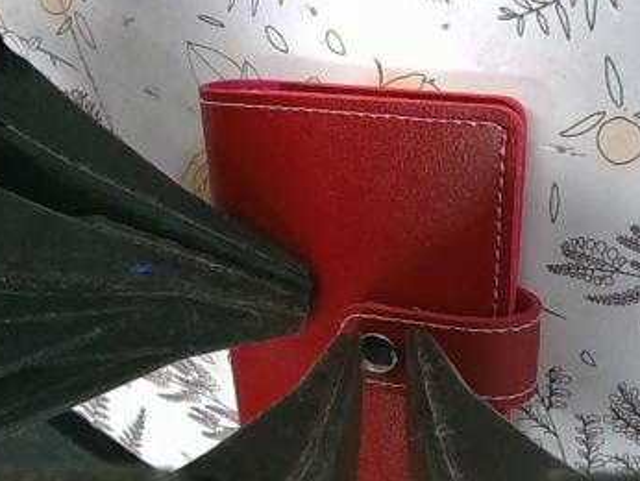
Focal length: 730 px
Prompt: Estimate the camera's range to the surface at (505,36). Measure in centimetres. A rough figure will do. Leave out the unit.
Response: 14

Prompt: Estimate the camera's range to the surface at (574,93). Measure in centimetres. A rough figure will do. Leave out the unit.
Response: 14

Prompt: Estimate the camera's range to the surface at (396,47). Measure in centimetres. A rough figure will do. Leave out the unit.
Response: 15

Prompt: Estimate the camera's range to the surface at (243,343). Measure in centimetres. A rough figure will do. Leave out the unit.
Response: 16

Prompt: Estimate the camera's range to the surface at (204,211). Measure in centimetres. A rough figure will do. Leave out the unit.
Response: 15

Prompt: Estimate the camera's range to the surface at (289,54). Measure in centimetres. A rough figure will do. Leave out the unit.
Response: 17

